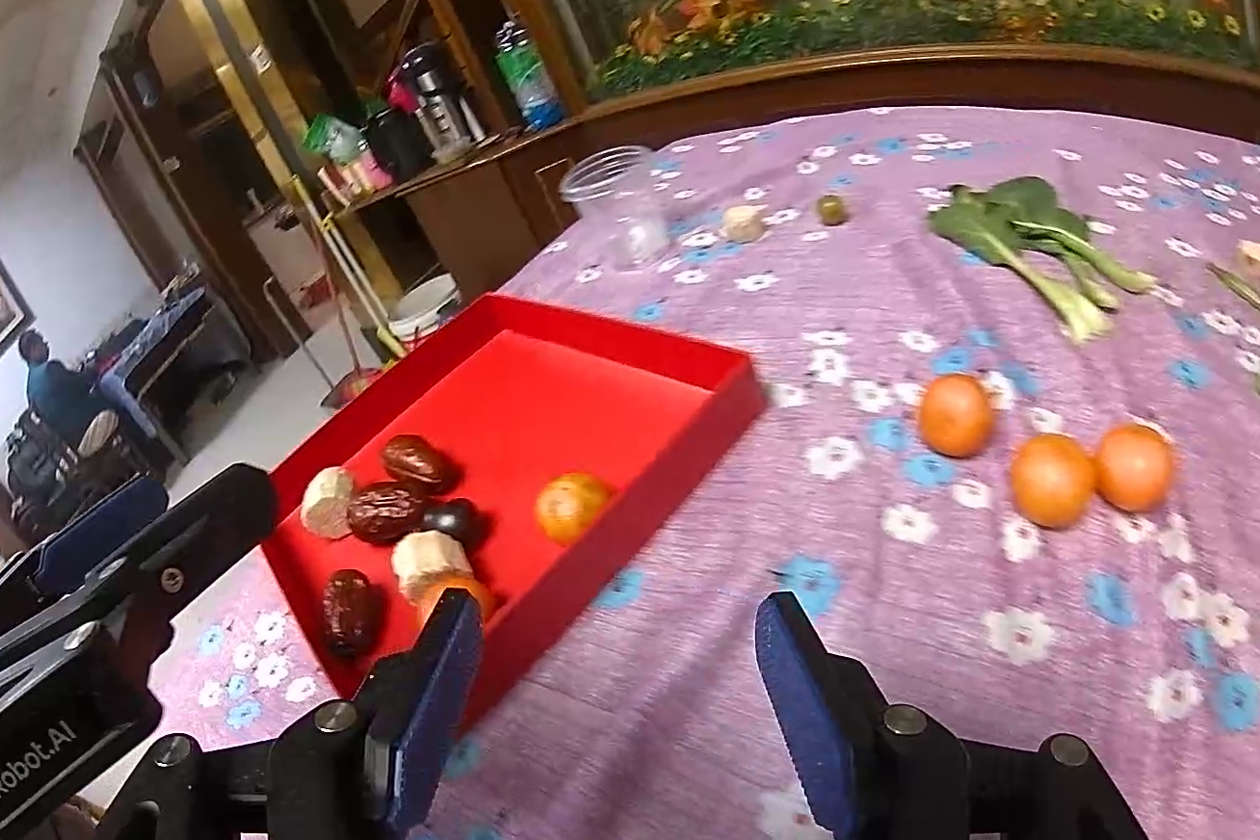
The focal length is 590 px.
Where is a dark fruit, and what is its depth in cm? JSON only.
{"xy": [456, 519], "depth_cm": 27.7}
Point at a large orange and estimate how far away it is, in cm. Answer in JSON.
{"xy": [1049, 471], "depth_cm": 16.9}
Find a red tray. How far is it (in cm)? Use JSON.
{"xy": [530, 393], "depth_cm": 36.7}
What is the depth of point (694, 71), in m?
1.198
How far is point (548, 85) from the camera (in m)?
1.336
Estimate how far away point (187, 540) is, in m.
0.097
